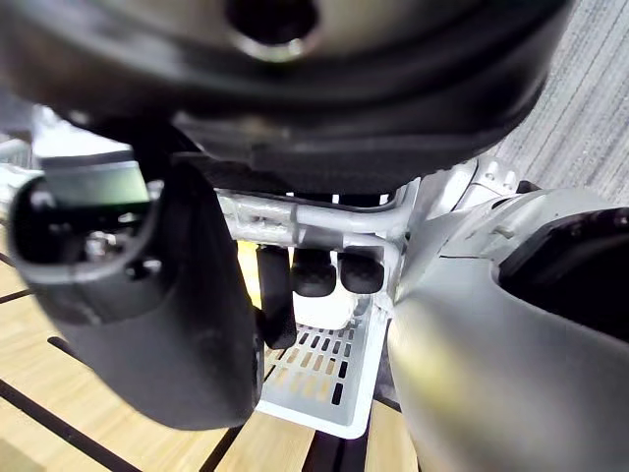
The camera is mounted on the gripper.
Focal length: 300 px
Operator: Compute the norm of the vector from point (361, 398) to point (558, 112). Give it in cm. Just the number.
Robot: 59.0
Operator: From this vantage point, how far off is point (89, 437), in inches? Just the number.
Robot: 12.2
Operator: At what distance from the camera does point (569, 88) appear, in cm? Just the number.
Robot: 50.8
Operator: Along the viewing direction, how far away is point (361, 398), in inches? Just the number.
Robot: 10.5
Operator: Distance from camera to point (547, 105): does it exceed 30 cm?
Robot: Yes.
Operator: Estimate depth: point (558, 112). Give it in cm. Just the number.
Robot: 52.3
